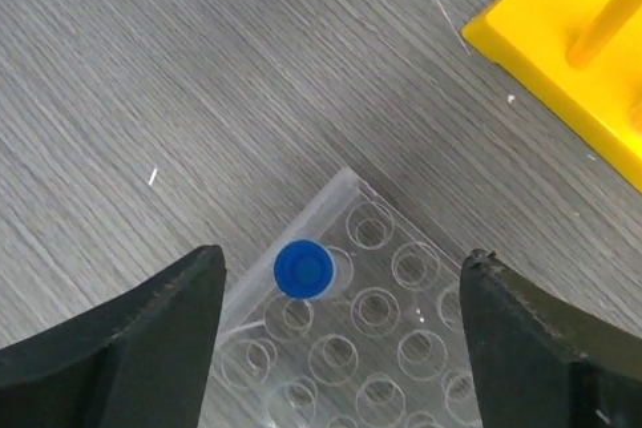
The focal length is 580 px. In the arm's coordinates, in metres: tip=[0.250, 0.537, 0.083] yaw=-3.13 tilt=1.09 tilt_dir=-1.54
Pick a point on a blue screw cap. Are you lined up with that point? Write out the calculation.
Blue screw cap: pixel (303, 263)
Spot straight below the gripper: (337, 261)
Gap right in the image ≈ -0.005 m
Gap up in the image ≈ -0.003 m
Image right, in the arm's axes = (cos(yaw), sin(yaw)) = (cos(-3.13), sin(-3.13)) = (-1.000, -0.012)
Image up, in the arm's axes = (-sin(yaw), cos(yaw)) = (0.012, -1.000)
Move = gap right × image right + gap up × image up = -0.005 × (-1.000, -0.012) + (-0.003) × (0.012, -1.000) = (0.005, 0.003) m
New position = tip + move = (0.250, 0.537) + (0.005, 0.003) = (0.255, 0.540) m
Distance to move = √(0.005² + 0.003²) = 0.006 m
Lined up (within 0.02 m)? 0.006 < 0.02, so yes
